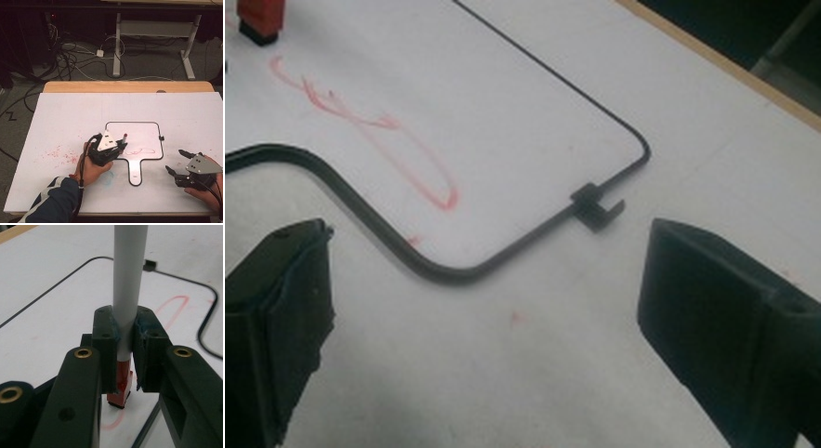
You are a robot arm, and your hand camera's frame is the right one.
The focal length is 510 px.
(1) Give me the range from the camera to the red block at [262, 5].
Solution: 7.5 in
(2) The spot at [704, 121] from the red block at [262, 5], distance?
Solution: 10.0 in
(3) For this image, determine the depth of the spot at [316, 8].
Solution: 9.5 in
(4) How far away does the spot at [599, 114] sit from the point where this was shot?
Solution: 10.8 in
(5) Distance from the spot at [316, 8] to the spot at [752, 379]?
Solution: 9.8 in
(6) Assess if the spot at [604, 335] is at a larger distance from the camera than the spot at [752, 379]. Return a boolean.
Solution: true
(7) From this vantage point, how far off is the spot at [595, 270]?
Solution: 7.7 in
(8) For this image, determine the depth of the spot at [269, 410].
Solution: 2.5 in
